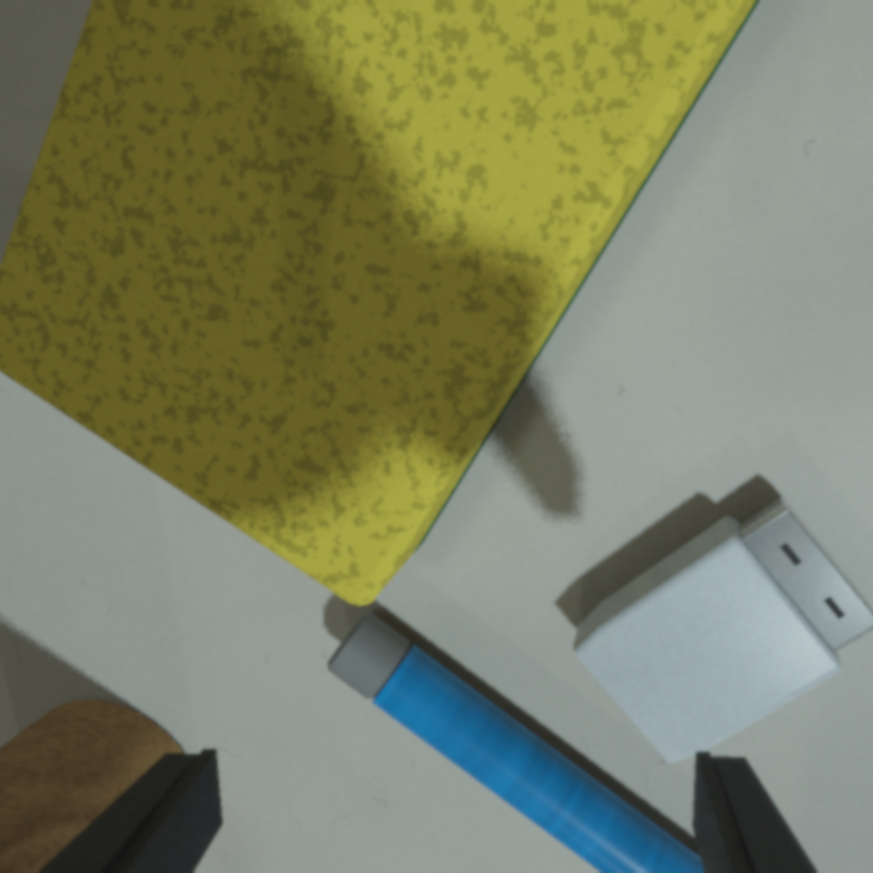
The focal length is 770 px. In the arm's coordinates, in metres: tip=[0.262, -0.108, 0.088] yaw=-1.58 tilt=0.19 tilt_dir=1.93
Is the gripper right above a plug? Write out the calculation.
Plug: at (725, 631)
Spot straight below the gripper: (541, 586)
Gap right in the image ≈ 0.031 m
Gap up in the image ≈ 0.000 m
Image right, in the arm's axes = (cos(yaw), sin(yaw)) = (cos(-1.58), sin(-1.58)) = (-0.009, -1.000)
Image up, in the arm's axes = (-sin(yaw), cos(yaw)) = (1.000, -0.009)
Move = gap right × image right + gap up × image up = 0.031 × (-0.009, -1.000) + 0.000 × (1.000, -0.009) = (0.000, -0.031) m
Goal = tip + move = (0.262, -0.108) + (0.000, -0.031) = (0.262, -0.139) m
Distance to move = √(0.000² + (-0.031)²) = 0.031 m
Lined up (within 0.02 m)? 0.031 ≥ 0.02, so no
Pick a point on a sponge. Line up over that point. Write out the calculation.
Sponge: at (330, 240)
Spot straight below the gripper: (541, 586)
Gap right in the image ≈ -0.024 m
Gap up in the image ≈ 0.059 m
Image right, in the arm's axes = (cos(yaw), sin(yaw)) = (cos(-1.58), sin(-1.58)) = (-0.009, -1.000)
Image up, in the arm's axes = (-sin(yaw), cos(yaw)) = (1.000, -0.009)
Move = gap right × image right + gap up × image up = -0.024 × (-0.009, -1.000) + 0.059 × (1.000, -0.009) = (0.059, 0.023) m
Goal = tip + move = (0.262, -0.108) + (0.059, 0.023) = (0.321, -0.085) m
Distance to move = √(0.059² + 0.023²) = 0.063 m
Lined up before moving (within 0.02 m)? 0.063 ≥ 0.02, so no
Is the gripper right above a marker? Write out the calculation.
Marker: at (503, 754)
Spot straight below the gripper: (541, 586)
Gap right in the image ≈ -0.005 m
Gap up in the image ≈ -0.027 m
Image right, in the arm's axes = (cos(yaw), sin(yaw)) = (cos(-1.58), sin(-1.58)) = (-0.009, -1.000)
Image up, in the arm's axes = (-sin(yaw), cos(yaw)) = (1.000, -0.009)
Move = gap right × image right + gap up × image up = -0.005 × (-0.009, -1.000) + (-0.027) × (1.000, -0.009) = (-0.027, 0.005) m
Goal = tip + move = (0.262, -0.108) + (-0.027, 0.005) = (0.235, -0.103) m
Distance to move = √((-0.027)² + 0.005²) = 0.027 m
Lined up (within 0.02 m)? 0.027 ≥ 0.02, so no
